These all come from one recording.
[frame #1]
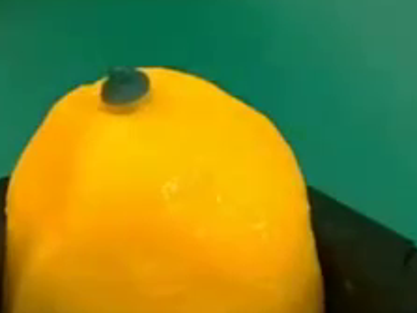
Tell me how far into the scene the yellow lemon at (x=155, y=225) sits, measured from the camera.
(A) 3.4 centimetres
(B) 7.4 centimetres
B

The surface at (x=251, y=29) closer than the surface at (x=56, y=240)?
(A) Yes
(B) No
B

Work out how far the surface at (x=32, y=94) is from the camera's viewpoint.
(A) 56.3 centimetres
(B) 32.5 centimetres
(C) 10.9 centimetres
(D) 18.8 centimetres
D

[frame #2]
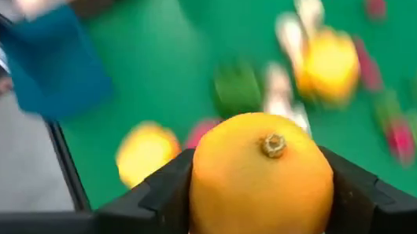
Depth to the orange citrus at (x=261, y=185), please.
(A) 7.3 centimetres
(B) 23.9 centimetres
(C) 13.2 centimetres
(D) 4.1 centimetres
A

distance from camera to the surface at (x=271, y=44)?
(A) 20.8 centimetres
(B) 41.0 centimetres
B

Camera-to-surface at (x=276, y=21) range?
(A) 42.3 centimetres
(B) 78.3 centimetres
A

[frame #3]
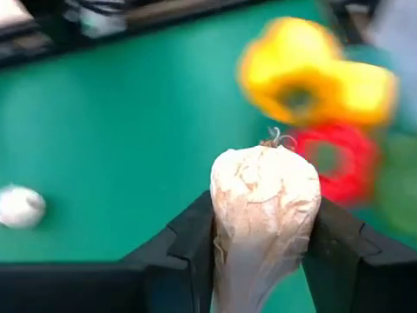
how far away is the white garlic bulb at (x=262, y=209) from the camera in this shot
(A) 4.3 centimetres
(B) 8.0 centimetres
B

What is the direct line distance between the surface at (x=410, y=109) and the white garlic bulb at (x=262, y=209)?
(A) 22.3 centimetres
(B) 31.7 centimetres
B

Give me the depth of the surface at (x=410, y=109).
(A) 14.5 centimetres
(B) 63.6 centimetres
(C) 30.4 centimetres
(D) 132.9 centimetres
C

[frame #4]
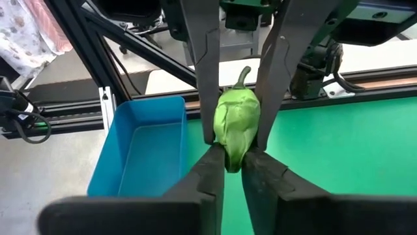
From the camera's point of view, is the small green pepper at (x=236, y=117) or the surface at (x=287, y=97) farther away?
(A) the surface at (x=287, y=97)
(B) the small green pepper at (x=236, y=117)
A

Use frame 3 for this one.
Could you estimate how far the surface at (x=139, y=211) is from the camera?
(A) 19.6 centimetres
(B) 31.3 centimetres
B

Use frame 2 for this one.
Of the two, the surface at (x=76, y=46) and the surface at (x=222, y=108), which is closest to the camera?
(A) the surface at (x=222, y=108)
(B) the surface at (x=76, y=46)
A

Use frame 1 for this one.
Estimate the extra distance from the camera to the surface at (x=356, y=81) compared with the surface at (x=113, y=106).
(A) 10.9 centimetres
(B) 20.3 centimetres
A

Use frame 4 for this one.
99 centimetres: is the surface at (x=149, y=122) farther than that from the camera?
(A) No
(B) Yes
A

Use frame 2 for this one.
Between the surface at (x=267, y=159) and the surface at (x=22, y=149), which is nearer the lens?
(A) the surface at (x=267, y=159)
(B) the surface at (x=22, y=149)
A

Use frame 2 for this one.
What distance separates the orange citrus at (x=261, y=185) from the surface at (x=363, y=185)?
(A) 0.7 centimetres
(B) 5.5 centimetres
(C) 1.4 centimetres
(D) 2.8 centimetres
D

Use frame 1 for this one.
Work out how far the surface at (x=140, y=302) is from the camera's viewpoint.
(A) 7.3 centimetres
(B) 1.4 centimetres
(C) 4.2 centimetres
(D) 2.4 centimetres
A

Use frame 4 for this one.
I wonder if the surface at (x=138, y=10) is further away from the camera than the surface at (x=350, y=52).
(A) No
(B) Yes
A

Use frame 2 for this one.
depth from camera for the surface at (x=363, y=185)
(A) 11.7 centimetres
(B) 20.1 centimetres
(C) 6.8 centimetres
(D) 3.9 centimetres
C

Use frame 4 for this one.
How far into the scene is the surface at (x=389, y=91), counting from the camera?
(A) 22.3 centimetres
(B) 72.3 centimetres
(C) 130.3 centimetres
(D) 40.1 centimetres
D

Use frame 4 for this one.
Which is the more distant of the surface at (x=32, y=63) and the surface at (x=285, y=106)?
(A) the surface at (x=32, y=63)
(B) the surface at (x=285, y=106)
A

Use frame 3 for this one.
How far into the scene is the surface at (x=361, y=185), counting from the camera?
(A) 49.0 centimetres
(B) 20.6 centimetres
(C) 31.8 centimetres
B

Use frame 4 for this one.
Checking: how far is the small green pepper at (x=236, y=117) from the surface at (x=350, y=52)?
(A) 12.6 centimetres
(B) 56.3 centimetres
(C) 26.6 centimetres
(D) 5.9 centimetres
B

